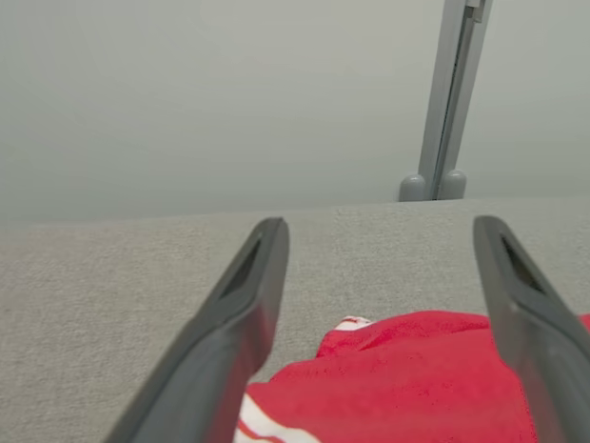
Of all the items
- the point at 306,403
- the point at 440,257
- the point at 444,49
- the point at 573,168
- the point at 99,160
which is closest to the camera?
the point at 306,403

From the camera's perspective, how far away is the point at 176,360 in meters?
0.076

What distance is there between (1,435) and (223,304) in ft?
0.651

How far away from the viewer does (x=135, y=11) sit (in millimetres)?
553

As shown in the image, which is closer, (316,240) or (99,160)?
(316,240)

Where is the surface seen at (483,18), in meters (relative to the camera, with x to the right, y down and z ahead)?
(0.249, -0.272, 0.574)

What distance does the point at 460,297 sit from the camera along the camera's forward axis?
0.284 m

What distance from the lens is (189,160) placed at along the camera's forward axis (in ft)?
2.155

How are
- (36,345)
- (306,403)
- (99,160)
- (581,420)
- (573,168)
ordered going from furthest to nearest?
(573,168) → (99,160) → (36,345) → (306,403) → (581,420)

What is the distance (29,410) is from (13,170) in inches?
19.37

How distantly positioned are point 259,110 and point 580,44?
471 mm

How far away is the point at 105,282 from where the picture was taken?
0.316 meters

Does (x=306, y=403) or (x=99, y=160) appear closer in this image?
(x=306, y=403)

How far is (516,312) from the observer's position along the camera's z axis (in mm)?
74

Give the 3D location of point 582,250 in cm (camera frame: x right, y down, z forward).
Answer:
(22.2, 2.4, 32.7)

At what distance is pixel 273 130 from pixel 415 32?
22.8cm

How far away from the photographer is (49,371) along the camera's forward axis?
0.841 feet

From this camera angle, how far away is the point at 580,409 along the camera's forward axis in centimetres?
5.7

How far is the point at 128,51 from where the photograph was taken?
0.576m

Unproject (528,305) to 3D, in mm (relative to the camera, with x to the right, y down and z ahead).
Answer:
(39, 14, 73)

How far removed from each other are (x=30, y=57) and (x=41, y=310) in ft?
1.296

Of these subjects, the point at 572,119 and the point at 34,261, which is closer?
the point at 34,261

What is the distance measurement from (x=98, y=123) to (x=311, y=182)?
27.8 cm
